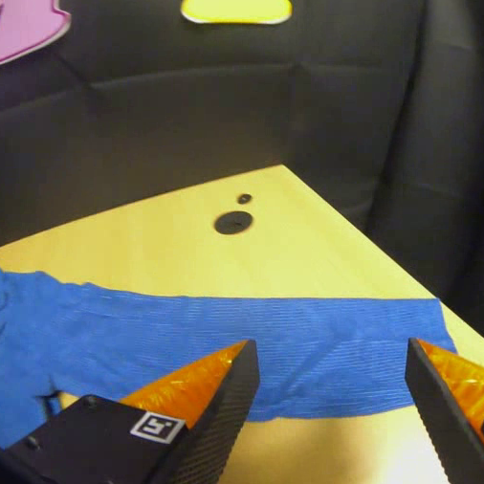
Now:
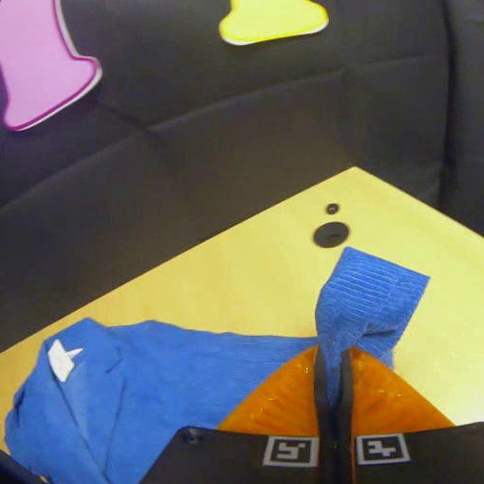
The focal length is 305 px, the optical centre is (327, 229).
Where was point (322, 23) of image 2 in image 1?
[283, 16]
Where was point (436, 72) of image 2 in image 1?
[392, 87]
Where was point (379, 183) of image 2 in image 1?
[300, 185]
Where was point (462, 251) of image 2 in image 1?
[356, 260]
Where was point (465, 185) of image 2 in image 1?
[397, 207]
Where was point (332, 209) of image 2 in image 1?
[244, 199]
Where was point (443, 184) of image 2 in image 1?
[375, 203]
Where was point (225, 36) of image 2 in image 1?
[184, 12]
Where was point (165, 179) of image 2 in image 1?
[93, 138]
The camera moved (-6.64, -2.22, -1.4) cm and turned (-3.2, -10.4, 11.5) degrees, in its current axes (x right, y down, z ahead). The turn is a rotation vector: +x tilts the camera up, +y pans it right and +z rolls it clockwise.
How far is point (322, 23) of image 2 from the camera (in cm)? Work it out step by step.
Match in image 1: (283, 16)
Lens distortion: too large to triangulate
Depth by eye ≈ 35.4 cm
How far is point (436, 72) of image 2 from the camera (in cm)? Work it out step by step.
Match in image 1: (392, 87)
Lens distortion: too large to triangulate
Depth by eye ≈ 52.2 cm
